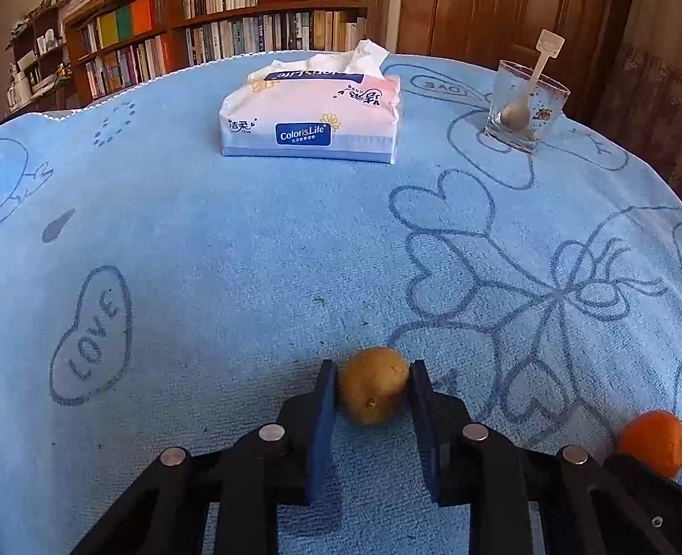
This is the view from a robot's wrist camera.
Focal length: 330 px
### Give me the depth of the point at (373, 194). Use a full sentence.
The distance from the camera to the point at (373, 194) comes out to 19.7 centimeters.

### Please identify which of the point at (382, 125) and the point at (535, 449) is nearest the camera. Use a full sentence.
For the point at (382, 125) versus the point at (535, 449), closer to the camera is the point at (535, 449).

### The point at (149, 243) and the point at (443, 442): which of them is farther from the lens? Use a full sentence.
In this photo, of the point at (149, 243) and the point at (443, 442), the more distant one is the point at (149, 243).

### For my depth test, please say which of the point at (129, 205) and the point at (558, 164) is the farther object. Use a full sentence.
As for the point at (129, 205) and the point at (558, 164), the farther away is the point at (558, 164).

